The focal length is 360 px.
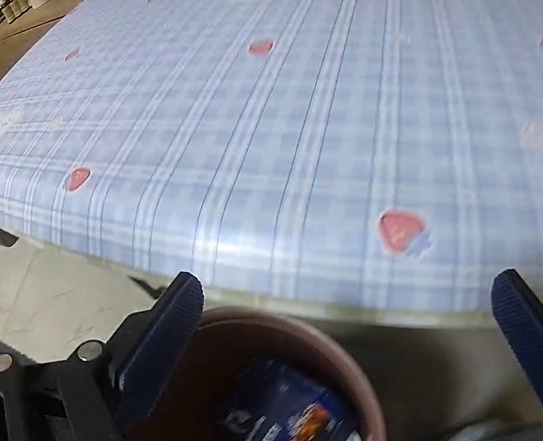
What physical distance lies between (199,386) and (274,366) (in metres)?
0.100

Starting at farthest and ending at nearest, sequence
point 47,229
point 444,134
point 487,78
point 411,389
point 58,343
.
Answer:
point 58,343, point 411,389, point 47,229, point 487,78, point 444,134

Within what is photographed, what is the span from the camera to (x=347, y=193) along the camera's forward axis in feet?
0.693

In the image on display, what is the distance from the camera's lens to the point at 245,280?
0.211 m

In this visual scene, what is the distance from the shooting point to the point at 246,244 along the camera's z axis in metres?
0.213

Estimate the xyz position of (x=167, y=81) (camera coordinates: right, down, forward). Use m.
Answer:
(-0.105, -0.129, 0.322)

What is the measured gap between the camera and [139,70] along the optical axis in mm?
349

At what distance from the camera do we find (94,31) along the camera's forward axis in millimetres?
467

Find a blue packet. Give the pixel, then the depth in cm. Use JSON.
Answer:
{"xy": [284, 433], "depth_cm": 39.2}

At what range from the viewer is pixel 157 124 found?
0.940ft

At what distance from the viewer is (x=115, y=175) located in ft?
0.864

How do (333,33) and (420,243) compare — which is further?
(333,33)

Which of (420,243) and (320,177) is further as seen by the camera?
(320,177)

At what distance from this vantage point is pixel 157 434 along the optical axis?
1.147 feet

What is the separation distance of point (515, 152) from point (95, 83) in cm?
41.5

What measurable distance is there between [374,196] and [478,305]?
8.8 cm

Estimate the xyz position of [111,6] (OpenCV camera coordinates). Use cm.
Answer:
(-31.0, -36.0, 52.2)

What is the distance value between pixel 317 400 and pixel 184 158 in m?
0.313
